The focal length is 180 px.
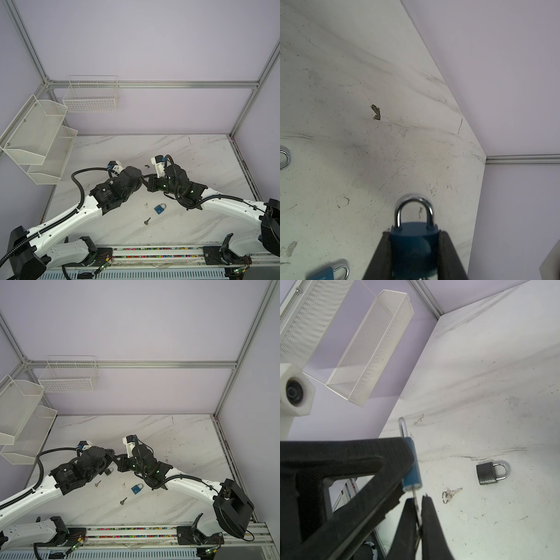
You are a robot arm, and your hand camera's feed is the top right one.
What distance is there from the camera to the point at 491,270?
63.8cm

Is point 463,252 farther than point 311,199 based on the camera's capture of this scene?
Yes

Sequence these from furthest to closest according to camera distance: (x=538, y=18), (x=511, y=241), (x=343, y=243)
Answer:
1. (x=511, y=241)
2. (x=538, y=18)
3. (x=343, y=243)

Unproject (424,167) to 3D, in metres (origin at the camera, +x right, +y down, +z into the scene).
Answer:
(0.011, 0.069, 0.472)

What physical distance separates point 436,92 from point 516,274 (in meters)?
0.627

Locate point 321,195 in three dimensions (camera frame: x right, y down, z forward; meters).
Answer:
(-0.153, 0.080, 0.268)

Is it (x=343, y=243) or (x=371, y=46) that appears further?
(x=371, y=46)

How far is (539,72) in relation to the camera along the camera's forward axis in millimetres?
492

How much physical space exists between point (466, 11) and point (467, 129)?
1.234 ft

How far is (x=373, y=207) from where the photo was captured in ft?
1.111

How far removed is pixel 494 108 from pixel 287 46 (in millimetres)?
594

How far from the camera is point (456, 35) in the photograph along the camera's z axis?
0.489 meters

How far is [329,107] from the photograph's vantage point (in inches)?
11.39

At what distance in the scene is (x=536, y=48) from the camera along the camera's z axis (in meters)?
0.451

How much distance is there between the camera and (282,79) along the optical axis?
0.794 ft

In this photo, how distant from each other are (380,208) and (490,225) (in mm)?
558

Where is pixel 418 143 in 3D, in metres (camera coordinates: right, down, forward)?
(-0.006, 0.009, 0.458)

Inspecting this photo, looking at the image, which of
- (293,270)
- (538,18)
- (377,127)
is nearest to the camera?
(293,270)

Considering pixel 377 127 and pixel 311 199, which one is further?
pixel 377 127

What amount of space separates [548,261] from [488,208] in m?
0.702

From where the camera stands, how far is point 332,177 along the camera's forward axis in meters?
0.283

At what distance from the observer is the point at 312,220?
25.6 centimetres

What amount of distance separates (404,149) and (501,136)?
487 millimetres
